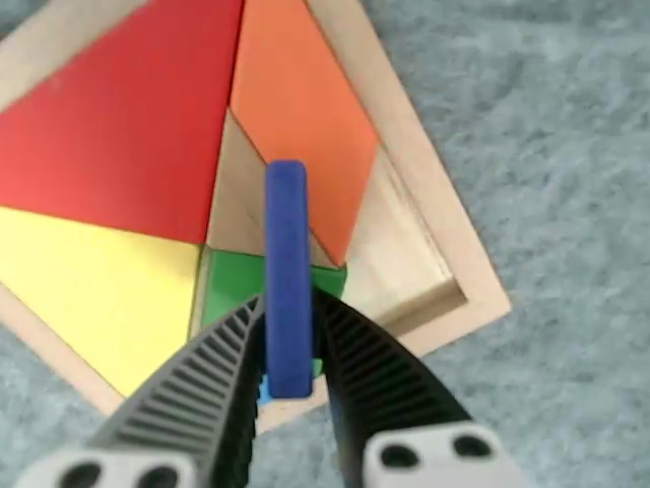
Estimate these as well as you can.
Between point (x=278, y=124) and point (x=33, y=318), the one closer to the camera is point (x=278, y=124).
Between point (x=438, y=191) and point (x=237, y=404), the one closer to the camera is point (x=237, y=404).
Looking through the camera, point (x=545, y=281) is about 14 cm away.
The image puts point (x=232, y=302) at a depth of 12 cm.
The camera sees point (x=139, y=248) at a depth of 12 cm.
In the real scene, point (x=33, y=318) and point (x=545, y=281) are separated by 15 cm, point to point.
